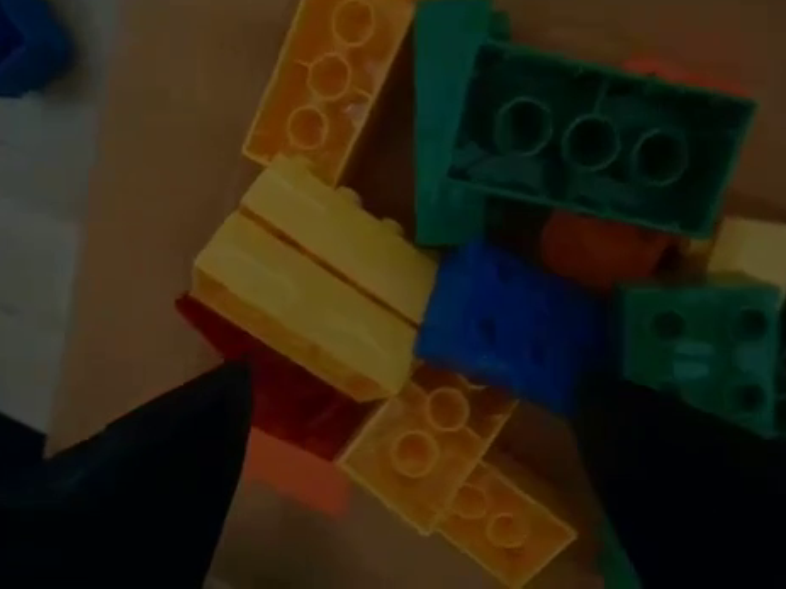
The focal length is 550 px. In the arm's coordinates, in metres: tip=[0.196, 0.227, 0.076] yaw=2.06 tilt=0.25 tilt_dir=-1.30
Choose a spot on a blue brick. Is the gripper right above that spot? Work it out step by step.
Blue brick: at (513, 328)
Going straight down, the gripper lands at: (442, 309)
Gap right in the image ≈ 0.020 m
Gap up in the image ≈ -0.004 m
Image right, in the arm's axes = (cos(yaw), sin(yaw)) = (cos(2.06), sin(2.06)) = (-0.470, 0.883)
Image up, in the arm's axes = (-sin(yaw), cos(yaw)) = (-0.883, -0.470)
Move = gap right * image right + gap up * image up = 0.020 * (-0.470, 0.883) + (-0.004) * (-0.883, -0.470) = (-0.006, 0.020) m
Goal = tip + move = (0.196, 0.227) + (-0.006, 0.020) = (0.190, 0.247) m
Length of the move = sqrt((-0.006)^2 + 0.020^2) = 0.021 m
Lined up (within 0.02 m)? 0.021 >= 0.02, so no
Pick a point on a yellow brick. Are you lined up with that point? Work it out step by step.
Yellow brick: at (263, 286)
Going straight down, the gripper lands at: (442, 309)
Gap right in the image ≈ -0.047 m
Gap up in the image ≈ 0.005 m
Image right, in the arm's axes = (cos(yaw), sin(yaw)) = (cos(2.06), sin(2.06)) = (-0.470, 0.883)
Image up, in the arm's axes = (-sin(yaw), cos(yaw)) = (-0.883, -0.470)
Move = gap right * image right + gap up * image up = -0.047 * (-0.470, 0.883) + 0.005 * (-0.883, -0.470) = (0.018, -0.044) m
Goal = tip + move = (0.196, 0.227) + (0.018, -0.044) = (0.214, 0.183) m
Length of the move = sqrt(0.018^2 + (-0.044)^2) = 0.048 m
Lined up (within 0.02 m)? 0.048 >= 0.02, so no
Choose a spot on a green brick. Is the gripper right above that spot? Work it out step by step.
Green brick: at (696, 326)
Going straight down, the gripper lands at: (442, 309)
Gap right in the image ≈ 0.060 m
Gap up in the image ≈ 0.003 m
Image right, in the arm's axes = (cos(yaw), sin(yaw)) = (cos(2.06), sin(2.06)) = (-0.470, 0.883)
Image up, in the arm's axes = (-sin(yaw), cos(yaw)) = (-0.883, -0.470)
Move = gap right * image right + gap up * image up = 0.060 * (-0.470, 0.883) + 0.003 * (-0.883, -0.470) = (-0.031, 0.052) m
Goal = tip + move = (0.196, 0.227) + (-0.031, 0.052) = (0.165, 0.279) m
Length of the move = sqrt((-0.031)^2 + 0.052^2) = 0.061 m
Lined up (within 0.02 m)? 0.061 >= 0.02, so no
